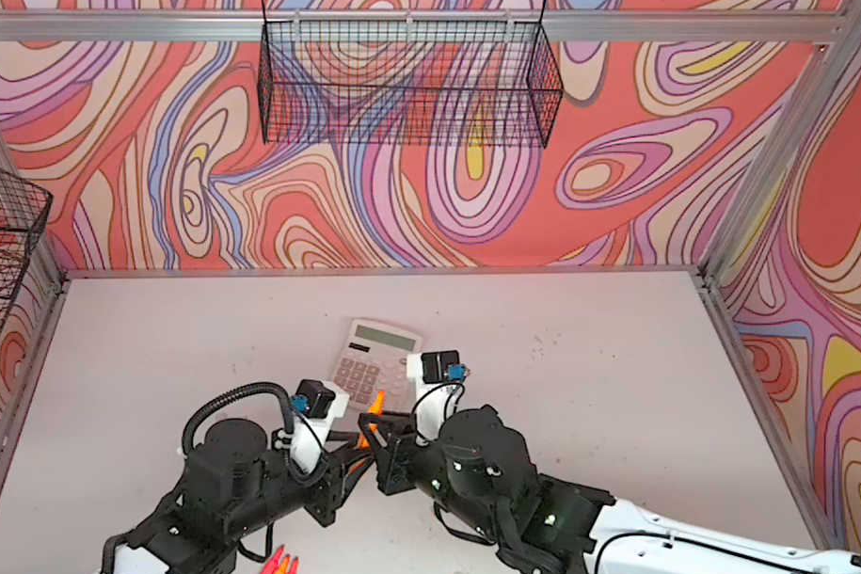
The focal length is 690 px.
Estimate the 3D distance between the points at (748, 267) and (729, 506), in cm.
45.6
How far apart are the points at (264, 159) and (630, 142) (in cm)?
58.7
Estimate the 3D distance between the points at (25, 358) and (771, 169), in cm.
126.6
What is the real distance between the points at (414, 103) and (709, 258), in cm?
64.1
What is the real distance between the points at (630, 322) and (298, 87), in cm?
67.5
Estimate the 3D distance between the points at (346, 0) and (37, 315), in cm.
74.9
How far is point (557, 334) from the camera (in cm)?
115.4
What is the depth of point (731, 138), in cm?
110.3
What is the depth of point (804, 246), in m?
1.051
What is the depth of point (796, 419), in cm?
106.6
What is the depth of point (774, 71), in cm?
100.5
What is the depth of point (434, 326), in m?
1.160
